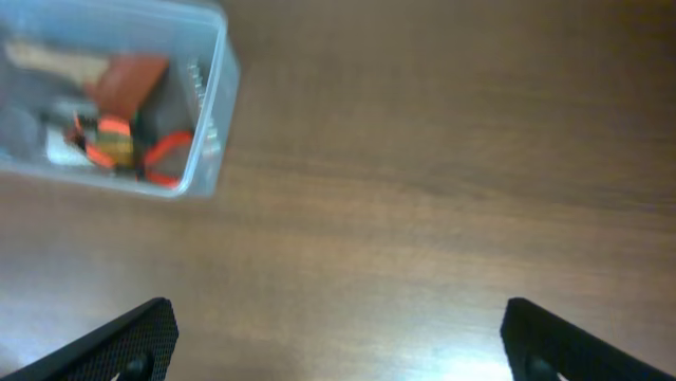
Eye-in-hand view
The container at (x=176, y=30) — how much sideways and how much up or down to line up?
left: 17.3 centimetres and up: 7.5 centimetres
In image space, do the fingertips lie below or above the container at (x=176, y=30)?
below
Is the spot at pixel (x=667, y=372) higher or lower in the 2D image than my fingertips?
lower
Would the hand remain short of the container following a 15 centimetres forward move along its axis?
yep
